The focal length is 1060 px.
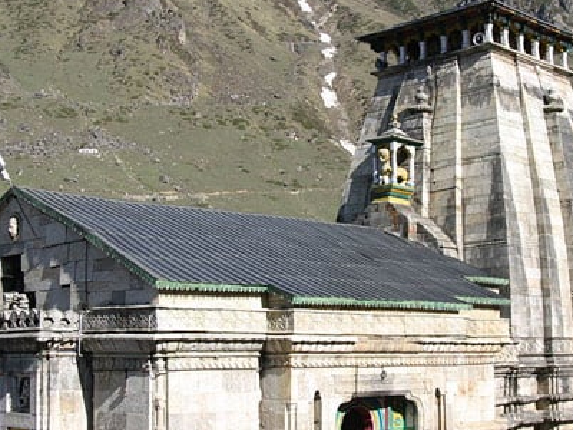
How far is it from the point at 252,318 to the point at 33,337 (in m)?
4.12

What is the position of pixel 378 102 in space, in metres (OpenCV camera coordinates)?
(2.87, -3.50, 32.92)

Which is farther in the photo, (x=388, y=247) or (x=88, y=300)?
(x=388, y=247)

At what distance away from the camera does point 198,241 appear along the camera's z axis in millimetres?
22195

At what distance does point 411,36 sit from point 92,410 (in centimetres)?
1656

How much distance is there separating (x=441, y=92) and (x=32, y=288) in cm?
1387

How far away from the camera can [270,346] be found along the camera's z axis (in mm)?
20353

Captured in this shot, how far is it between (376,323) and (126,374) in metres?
5.19

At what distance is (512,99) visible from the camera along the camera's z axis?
2978 centimetres

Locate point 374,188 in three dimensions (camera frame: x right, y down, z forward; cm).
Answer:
(247, -74, 2971)

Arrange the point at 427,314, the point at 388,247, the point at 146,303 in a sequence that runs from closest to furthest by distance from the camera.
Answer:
the point at 146,303 < the point at 427,314 < the point at 388,247

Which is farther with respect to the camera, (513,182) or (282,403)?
(513,182)

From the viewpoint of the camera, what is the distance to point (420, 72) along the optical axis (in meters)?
31.6

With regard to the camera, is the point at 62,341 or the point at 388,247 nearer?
the point at 62,341

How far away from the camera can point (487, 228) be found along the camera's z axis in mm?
28087

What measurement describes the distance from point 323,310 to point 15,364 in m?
6.14

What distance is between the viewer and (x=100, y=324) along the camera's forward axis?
2005 cm

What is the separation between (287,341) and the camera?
20050 mm

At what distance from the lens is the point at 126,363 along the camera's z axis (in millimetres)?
19551

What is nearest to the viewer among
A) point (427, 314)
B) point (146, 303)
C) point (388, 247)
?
point (146, 303)

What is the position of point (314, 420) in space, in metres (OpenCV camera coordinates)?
(0.55, 4.00, 20.72)

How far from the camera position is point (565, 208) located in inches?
1151

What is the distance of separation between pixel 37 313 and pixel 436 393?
871 cm
